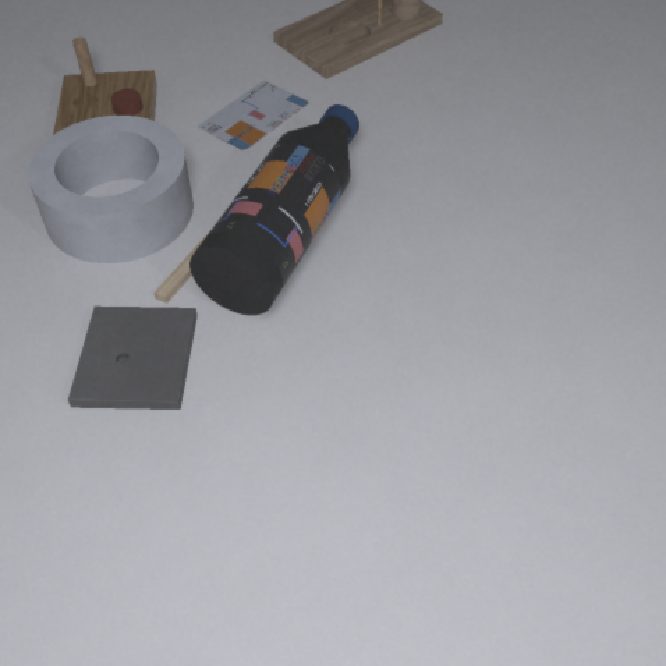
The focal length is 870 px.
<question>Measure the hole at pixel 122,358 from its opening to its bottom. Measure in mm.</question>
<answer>5 mm</answer>
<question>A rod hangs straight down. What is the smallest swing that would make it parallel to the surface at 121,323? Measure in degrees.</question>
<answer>90 degrees</answer>
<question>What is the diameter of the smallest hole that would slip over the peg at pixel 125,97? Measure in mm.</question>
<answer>25 mm</answer>
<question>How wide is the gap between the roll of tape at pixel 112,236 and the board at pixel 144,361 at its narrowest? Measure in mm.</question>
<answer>49 mm</answer>
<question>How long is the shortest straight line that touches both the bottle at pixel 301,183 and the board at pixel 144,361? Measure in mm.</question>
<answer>13 mm</answer>
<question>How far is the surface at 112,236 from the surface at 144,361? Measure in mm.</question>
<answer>107 mm</answer>
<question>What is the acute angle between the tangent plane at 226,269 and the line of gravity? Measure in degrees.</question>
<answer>0 degrees</answer>
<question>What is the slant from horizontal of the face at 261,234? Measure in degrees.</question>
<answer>25 degrees</answer>
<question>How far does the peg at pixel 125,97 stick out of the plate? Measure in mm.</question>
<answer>11 mm</answer>
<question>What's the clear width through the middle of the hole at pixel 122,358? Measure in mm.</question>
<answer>9 mm</answer>
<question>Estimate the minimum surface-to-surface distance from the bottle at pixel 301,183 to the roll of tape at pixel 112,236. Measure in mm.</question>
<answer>43 mm</answer>
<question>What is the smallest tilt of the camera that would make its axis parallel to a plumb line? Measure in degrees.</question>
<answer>40 degrees</answer>
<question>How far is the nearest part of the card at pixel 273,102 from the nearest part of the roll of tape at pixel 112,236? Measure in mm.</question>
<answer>56 mm</answer>
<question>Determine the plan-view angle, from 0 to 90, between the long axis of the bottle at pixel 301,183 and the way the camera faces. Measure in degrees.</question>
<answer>25 degrees</answer>
